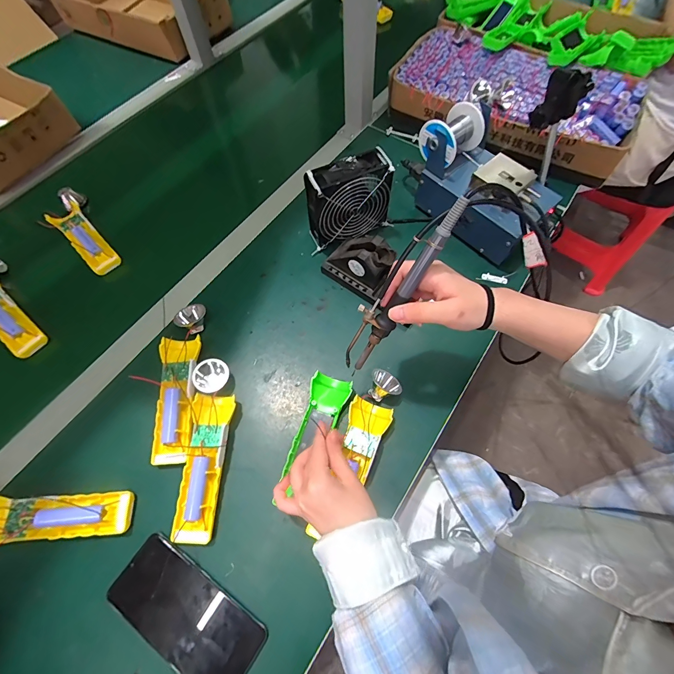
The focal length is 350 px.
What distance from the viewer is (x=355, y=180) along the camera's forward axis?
46.0 cm

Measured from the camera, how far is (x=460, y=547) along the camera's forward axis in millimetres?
458

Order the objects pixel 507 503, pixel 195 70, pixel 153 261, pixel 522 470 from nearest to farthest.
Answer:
pixel 507 503 → pixel 195 70 → pixel 522 470 → pixel 153 261

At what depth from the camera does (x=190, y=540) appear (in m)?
0.376

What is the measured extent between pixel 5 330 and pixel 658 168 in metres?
1.491

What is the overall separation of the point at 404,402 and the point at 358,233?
268 mm

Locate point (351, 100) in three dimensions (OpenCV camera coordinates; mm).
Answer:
(26, -437, 637)

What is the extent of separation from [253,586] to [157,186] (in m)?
1.143

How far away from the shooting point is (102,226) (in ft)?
3.436

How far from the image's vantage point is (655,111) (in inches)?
35.32

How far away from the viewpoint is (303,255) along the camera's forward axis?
551 mm

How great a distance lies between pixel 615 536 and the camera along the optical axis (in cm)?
22.8

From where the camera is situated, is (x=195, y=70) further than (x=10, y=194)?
Yes

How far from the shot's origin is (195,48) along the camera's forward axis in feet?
2.562

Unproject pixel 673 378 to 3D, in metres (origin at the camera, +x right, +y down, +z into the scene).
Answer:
(0.277, 0.034, 0.284)

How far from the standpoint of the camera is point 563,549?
0.826 ft

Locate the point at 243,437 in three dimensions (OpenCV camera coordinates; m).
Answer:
(-0.117, 0.126, 0.433)

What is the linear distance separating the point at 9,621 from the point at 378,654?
386 mm

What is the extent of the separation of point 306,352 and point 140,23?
884 millimetres

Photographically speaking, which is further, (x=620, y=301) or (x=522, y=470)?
(x=620, y=301)

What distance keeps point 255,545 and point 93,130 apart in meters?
0.830

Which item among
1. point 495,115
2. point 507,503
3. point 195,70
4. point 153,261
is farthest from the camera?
point 153,261
